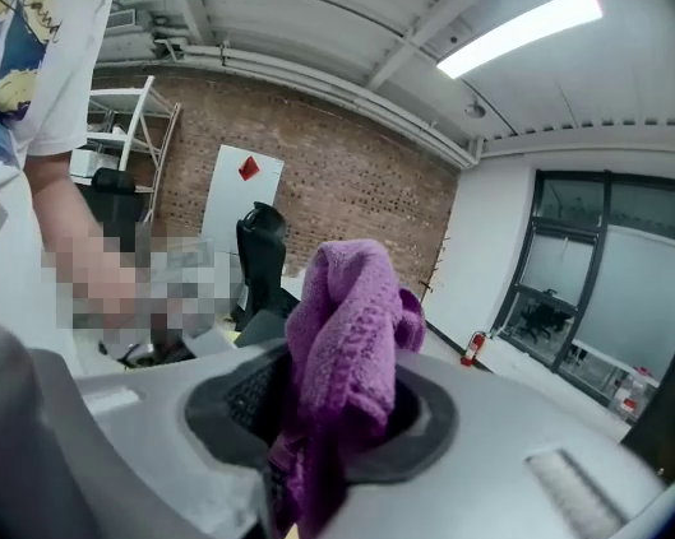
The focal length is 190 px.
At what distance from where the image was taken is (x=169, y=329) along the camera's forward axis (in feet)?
0.438

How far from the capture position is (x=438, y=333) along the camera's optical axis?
2.502 meters

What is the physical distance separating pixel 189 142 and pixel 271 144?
0.857m

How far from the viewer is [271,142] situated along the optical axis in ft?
5.378

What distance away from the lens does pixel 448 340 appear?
2.323 m

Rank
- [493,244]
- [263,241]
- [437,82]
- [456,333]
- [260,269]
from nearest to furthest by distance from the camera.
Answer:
[263,241] → [260,269] → [437,82] → [493,244] → [456,333]

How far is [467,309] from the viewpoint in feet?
7.111

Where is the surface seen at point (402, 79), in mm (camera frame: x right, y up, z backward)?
(716, 1923, -1416)

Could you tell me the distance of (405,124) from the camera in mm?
1746

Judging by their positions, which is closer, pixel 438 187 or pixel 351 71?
pixel 351 71

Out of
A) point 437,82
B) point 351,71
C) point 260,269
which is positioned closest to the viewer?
point 260,269

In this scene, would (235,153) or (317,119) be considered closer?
(235,153)

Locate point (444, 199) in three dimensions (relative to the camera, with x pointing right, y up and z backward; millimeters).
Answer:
(1554, 975, -2507)

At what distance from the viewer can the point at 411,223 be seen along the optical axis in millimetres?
2438

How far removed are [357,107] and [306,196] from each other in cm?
113.6

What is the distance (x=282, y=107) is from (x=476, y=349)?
3280 mm

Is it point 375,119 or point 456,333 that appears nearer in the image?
point 375,119

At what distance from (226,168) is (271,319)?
4.639 ft

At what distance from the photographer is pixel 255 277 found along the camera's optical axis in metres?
1.064

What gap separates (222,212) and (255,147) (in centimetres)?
89.3

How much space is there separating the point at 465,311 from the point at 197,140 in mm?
3568

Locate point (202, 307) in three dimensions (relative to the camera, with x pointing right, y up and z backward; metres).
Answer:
(-0.120, -0.037, -0.151)

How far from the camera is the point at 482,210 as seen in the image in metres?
2.112
